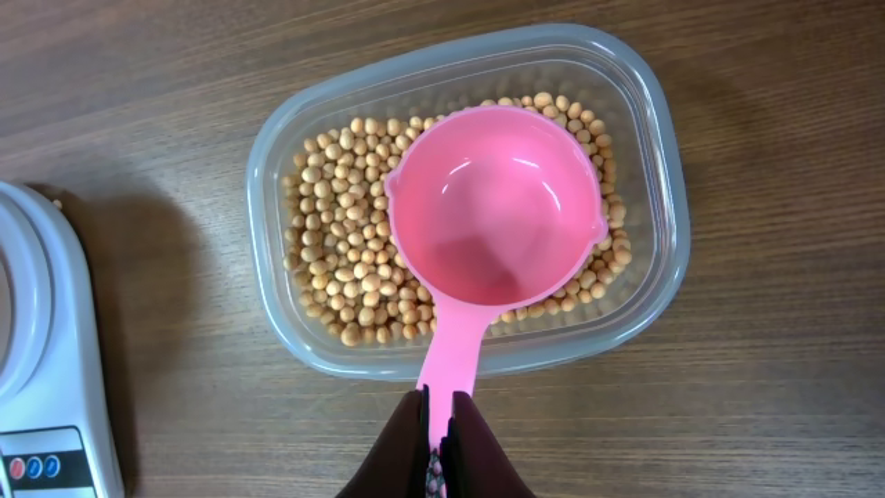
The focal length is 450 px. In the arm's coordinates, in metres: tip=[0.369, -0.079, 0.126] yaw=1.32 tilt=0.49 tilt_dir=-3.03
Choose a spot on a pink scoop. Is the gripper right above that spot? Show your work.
Pink scoop: at (499, 227)
Where the gripper would land: (467, 359)
Gap right in the picture ≈ 0.008 m
Gap up in the picture ≈ 0.044 m
Picture right, in the arm's axes = (cos(yaw), sin(yaw)) = (cos(1.32), sin(1.32)) = (0.248, 0.969)
Picture up, in the arm's axes = (-sin(yaw), cos(yaw)) = (-0.969, 0.248)
Move = gap right × picture right + gap up × picture up = 0.008 × (0.248, 0.969) + 0.044 × (-0.969, 0.248) = (-0.041, 0.019) m
Target = tip + move = (0.369, -0.079) + (-0.041, 0.019) = (0.328, -0.060) m
Distance to move = √((-0.041)² + 0.019²) = 0.045 m
Lined up (within 0.02 m)? 0.045 ≥ 0.02, so no
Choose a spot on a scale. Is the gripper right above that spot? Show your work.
Scale: at (57, 441)
Where the gripper would land: (467, 359)
Gap right in the picture ≈ -0.256 m
Gap up in the picture ≈ -0.079 m
Picture right, in the arm's axes = (cos(yaw), sin(yaw)) = (cos(1.32), sin(1.32)) = (0.248, 0.969)
Picture up, in the arm's axes = (-sin(yaw), cos(yaw)) = (-0.969, 0.248)
Move = gap right × picture right + gap up × picture up = -0.256 × (0.248, 0.969) + (-0.079) × (-0.969, 0.248) = (0.013, -0.268) m
Target = tip + move = (0.369, -0.079) + (0.013, -0.268) = (0.382, -0.347) m
Distance to move = √(0.013² + (-0.268)²) = 0.268 m
Lined up (within 0.02 m)? 0.268 ≥ 0.02, so no
